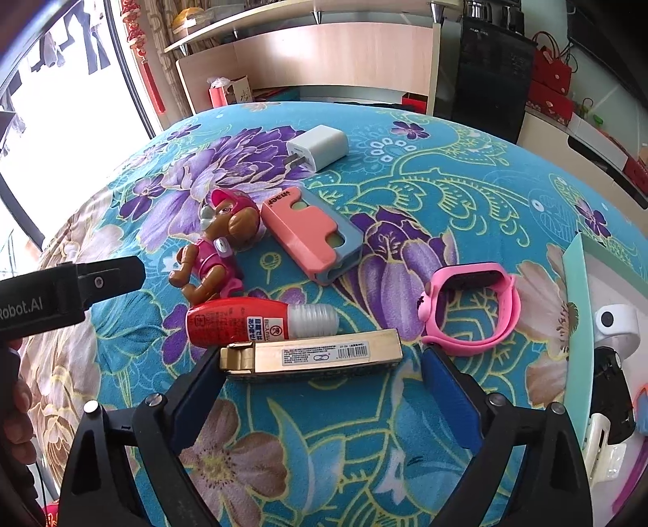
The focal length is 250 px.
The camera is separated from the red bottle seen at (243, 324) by 10.9 cm.
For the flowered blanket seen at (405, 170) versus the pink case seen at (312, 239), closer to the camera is the pink case.
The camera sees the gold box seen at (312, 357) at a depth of 10.1 cm.
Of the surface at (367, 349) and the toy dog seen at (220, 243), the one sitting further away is the toy dog seen at (220, 243).
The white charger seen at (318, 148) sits 19.1 cm from the camera.
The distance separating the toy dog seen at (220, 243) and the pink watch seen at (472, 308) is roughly 14.6 cm.
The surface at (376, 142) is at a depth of 21.9 cm.
